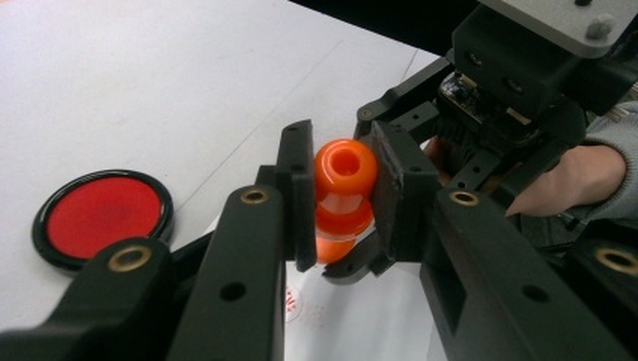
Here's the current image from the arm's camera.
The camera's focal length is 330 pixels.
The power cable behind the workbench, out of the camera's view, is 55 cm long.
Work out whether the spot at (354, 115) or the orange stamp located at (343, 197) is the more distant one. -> the spot at (354, 115)
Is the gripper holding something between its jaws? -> Yes, the gripper is holding an orange object between its jaws.
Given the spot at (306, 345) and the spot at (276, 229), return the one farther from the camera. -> the spot at (306, 345)
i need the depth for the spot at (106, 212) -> ~7.3 in
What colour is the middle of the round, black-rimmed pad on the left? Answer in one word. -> Red
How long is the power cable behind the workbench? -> The power cable behind the workbench is 55 cm long.
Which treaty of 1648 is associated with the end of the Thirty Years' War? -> The Peace of Westphalia
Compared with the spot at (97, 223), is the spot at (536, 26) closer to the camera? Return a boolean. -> true
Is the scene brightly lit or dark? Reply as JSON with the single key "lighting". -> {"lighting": "brightly lit"}
